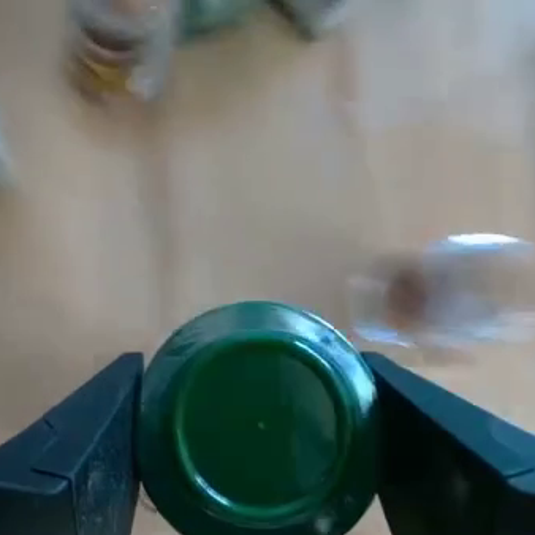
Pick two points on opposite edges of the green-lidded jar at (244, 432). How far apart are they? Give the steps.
Real size ≈ 4.0 cm
Opposite edges: (140, 432), (375, 432)
Size in the image = 375 - 140 = 235 px
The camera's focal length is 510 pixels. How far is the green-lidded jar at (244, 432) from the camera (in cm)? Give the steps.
Distance = focal length × real size / size in the image = 510 × 4.0 / 235 = 8.7 cm
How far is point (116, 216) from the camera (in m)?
0.21
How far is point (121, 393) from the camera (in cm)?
8.2
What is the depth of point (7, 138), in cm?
20.4
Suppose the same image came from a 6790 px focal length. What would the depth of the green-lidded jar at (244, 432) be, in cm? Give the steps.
Distance = focal length × real size / size in the image = 6790 × 4.0 / 235 = 115.6 cm
